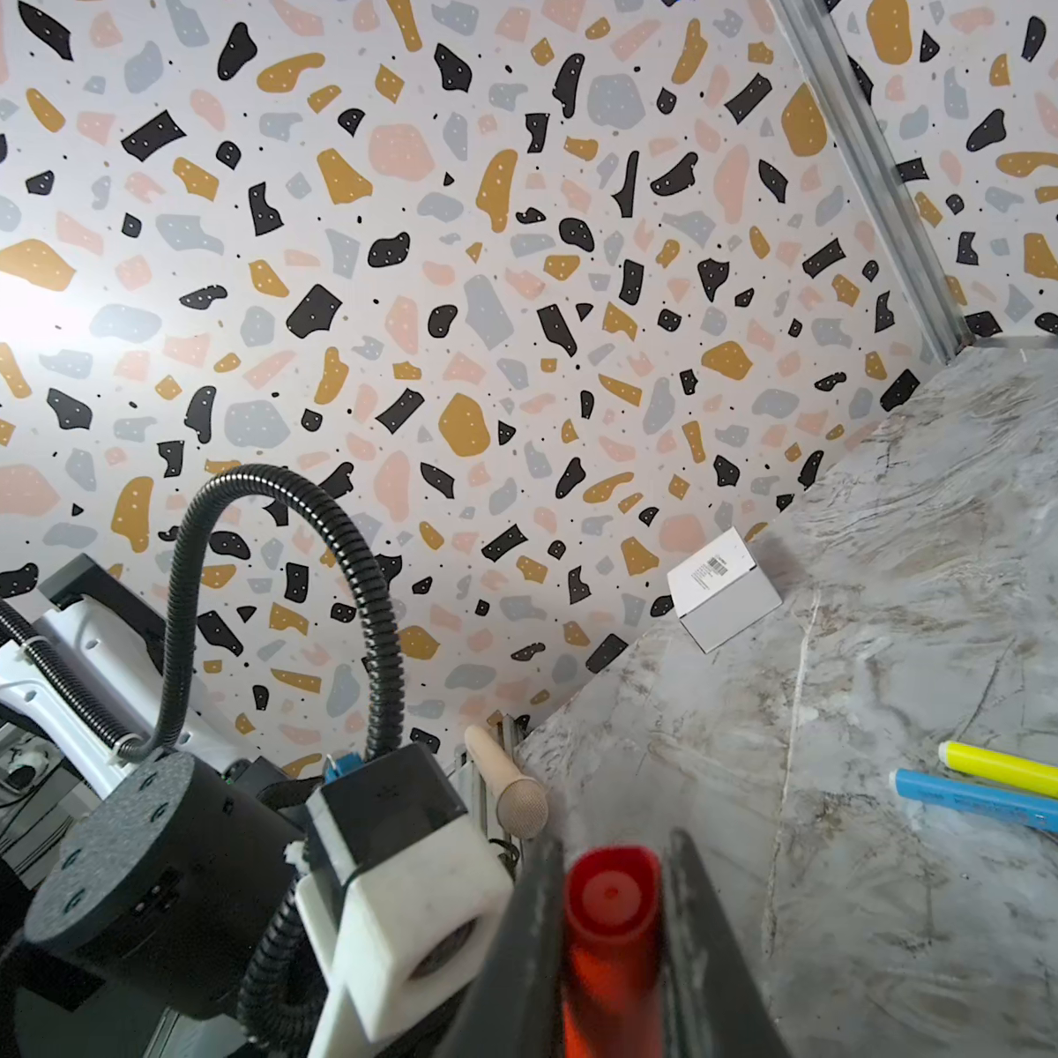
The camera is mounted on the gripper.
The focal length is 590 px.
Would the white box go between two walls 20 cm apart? yep
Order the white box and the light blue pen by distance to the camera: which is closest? the light blue pen
